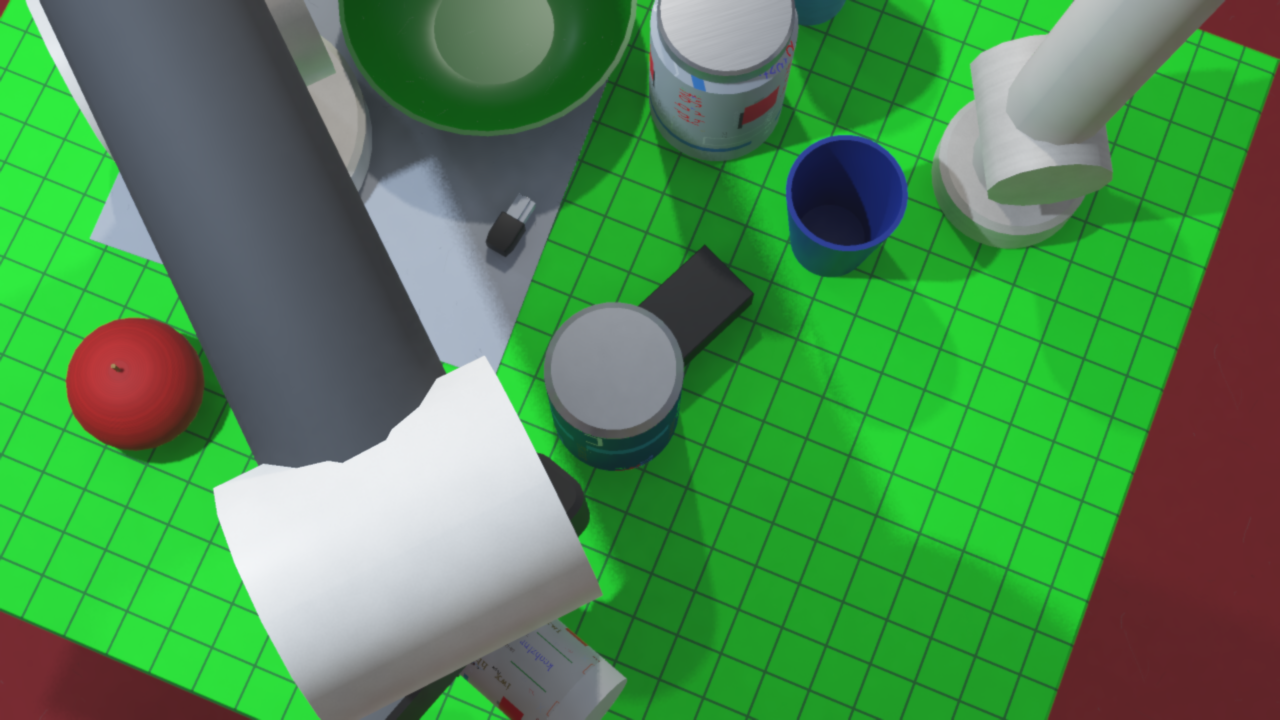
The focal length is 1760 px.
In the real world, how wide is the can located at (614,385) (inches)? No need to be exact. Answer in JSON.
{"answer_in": 3}

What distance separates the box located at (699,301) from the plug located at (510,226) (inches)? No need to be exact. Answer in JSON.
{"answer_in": 5}

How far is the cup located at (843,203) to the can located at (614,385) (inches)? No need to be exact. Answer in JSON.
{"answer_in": 8}

